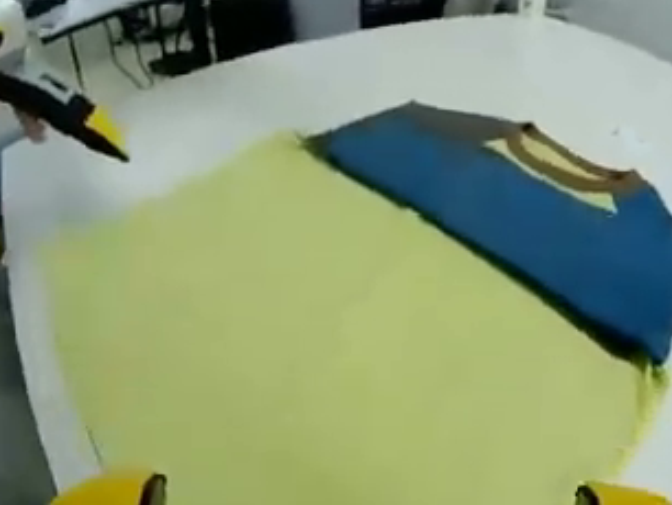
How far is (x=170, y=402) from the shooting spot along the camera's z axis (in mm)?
218

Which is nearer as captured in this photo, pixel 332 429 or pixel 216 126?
pixel 332 429

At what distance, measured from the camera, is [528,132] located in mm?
421

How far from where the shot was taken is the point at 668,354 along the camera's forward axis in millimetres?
206

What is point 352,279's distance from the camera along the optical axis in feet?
0.925

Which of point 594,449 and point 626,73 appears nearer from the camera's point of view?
point 594,449

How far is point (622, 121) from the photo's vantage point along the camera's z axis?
1.564 ft

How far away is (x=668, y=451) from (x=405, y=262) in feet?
0.639

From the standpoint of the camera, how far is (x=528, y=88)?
21.34 inches

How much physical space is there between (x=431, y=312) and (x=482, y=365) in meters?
0.045

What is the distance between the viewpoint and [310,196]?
351 millimetres

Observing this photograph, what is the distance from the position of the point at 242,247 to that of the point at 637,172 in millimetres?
349

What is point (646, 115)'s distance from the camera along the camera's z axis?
0.503 metres

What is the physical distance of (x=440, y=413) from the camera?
20.9 centimetres

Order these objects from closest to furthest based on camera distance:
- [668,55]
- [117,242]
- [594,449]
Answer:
[594,449]
[117,242]
[668,55]

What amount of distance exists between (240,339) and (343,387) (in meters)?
0.065

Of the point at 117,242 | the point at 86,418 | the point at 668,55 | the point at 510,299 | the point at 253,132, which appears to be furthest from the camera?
the point at 668,55

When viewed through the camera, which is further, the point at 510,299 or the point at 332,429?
the point at 510,299

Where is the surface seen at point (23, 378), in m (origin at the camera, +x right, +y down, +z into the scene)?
(-0.197, 0.076, 0.235)

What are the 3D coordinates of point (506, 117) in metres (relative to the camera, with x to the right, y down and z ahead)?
(0.183, -0.148, 0.466)

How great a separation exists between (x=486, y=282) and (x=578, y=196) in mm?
138

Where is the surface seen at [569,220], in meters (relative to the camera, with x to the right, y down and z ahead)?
(0.172, -0.025, 0.313)

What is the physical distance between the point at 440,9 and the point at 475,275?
96.25 inches
